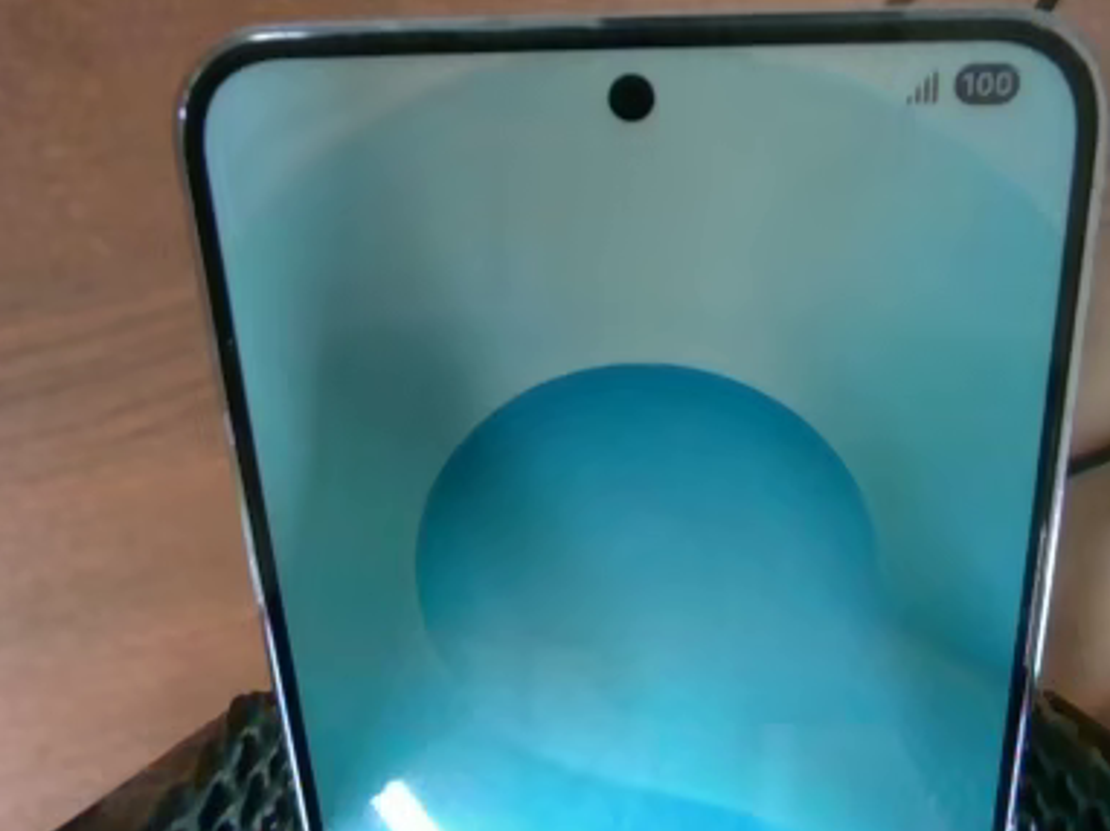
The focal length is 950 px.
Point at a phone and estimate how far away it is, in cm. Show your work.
Position in the image: (643, 265)
Opposite edges: (240, 477), (1062, 469)
Apparent size = √((1062 - 240)² + (477 - 469)²) = 822 px
True size ≈ 7.1 cm
Depth = focal length × true size / apparent size = 950 × 7.1 / 822 = 8.2 cm
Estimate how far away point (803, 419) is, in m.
0.08
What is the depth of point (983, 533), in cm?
8.4
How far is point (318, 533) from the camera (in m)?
0.08
